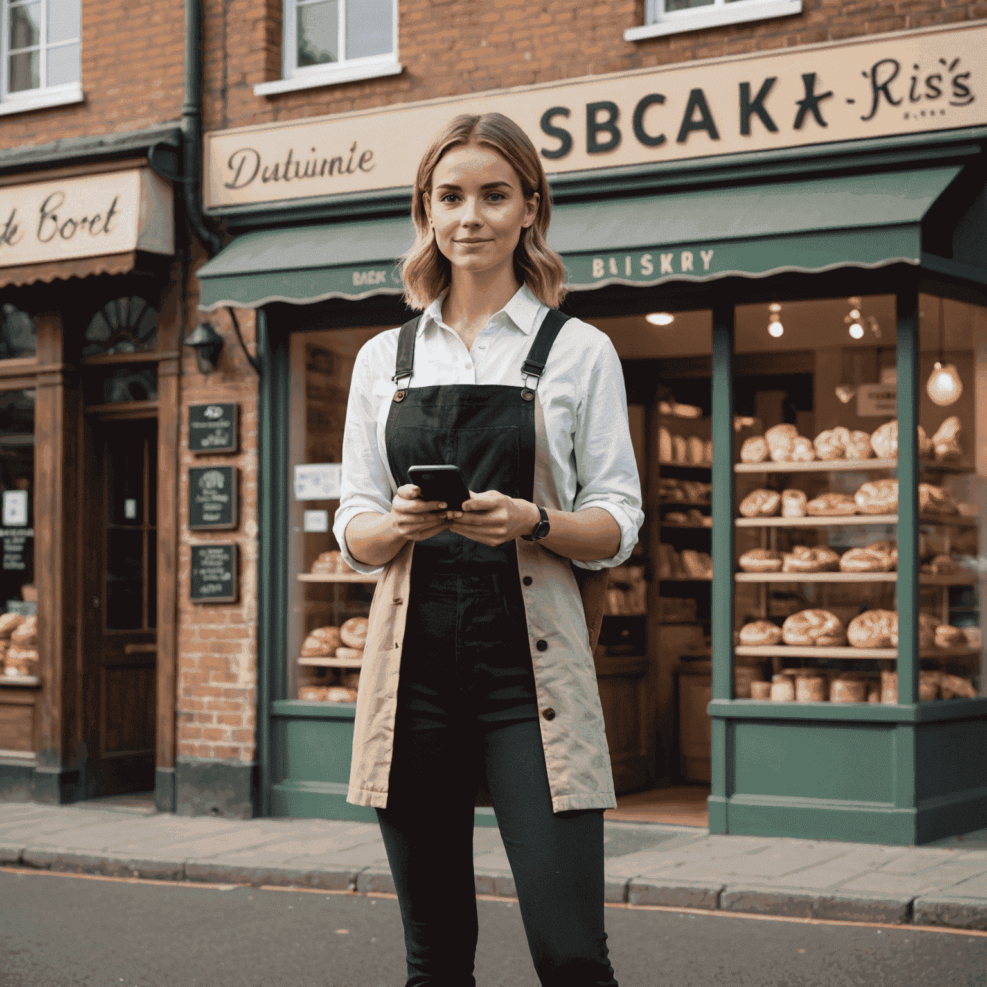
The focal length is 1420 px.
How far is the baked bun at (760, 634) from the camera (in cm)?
839.1
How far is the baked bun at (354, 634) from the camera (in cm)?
928.9
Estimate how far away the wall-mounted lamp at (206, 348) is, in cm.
925.0
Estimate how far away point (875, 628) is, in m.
8.156
